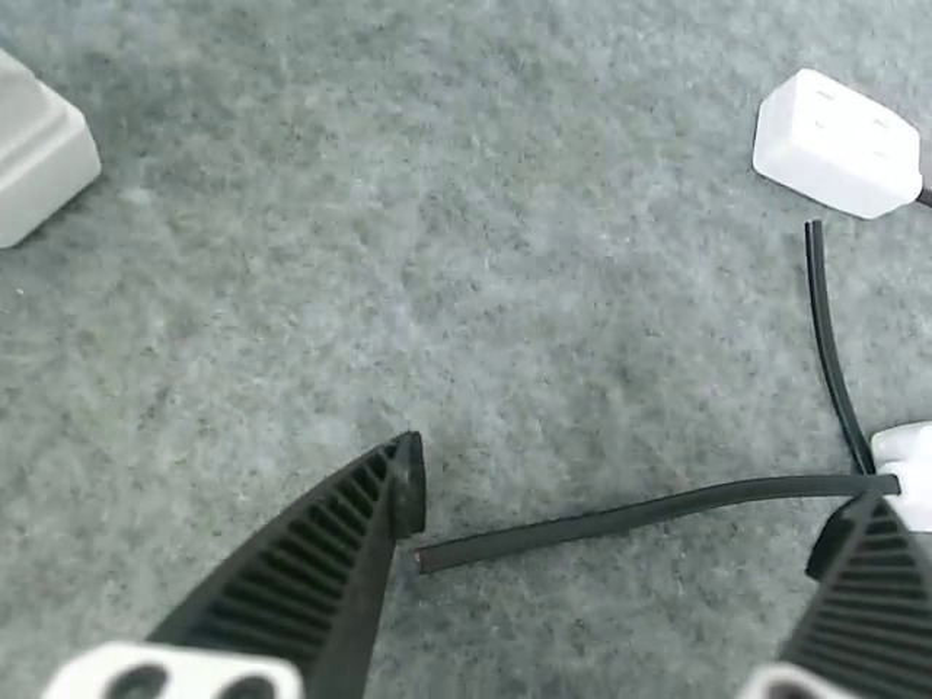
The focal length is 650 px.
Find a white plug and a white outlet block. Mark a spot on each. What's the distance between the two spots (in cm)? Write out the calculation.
White plug: at (826, 141), depth ~ 19.5 cm
White outlet block: at (50, 160), depth ~ 13.4 cm
Gap in the image plane ~ 19.2 cm
Depth gap = 19.5 - 13.4 = 6.1 cm
Total distance = sqrt(gap in the image plane**2 + depth gap**2) = sqrt(19.2**2 + 6.1**2) = 20.1 cm
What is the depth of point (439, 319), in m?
0.161
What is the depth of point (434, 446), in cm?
15.2
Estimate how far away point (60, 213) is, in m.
0.145
